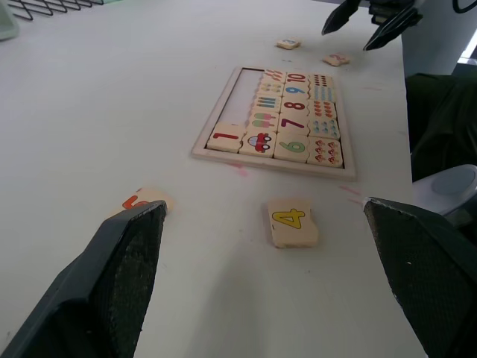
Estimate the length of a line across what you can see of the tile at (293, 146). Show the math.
Actual span ≈ 2.7 cm
Opposite edges: (275, 144), (307, 149)
Span in the image = √((307 − 275)² + (149 − 144)²) = 32 px
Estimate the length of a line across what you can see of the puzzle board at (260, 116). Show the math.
Actual span ≈ 13.4 cm
Opposite edges: (213, 110), (347, 128)
Span in the image = √((347 − 213)² + (128 − 110)²) = 135 px
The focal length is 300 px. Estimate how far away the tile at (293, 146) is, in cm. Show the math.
Distance = focal length × actual span / span in the image = 300 × 2.7 / 32 = 25.3 cm
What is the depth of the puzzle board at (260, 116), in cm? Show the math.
Distance = focal length × actual span / span in the image = 300 × 13.4 / 135 = 29.8 cm
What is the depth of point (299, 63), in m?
0.41
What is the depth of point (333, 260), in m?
0.17
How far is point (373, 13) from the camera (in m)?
0.42
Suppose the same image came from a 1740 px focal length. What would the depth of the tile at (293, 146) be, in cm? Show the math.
Distance = focal length × actual span / span in the image = 1740 × 2.7 / 32 = 146.8 cm
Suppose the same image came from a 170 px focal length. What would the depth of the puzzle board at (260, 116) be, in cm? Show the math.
Distance = focal length × actual span / span in the image = 170 × 13.4 / 135 = 16.9 cm
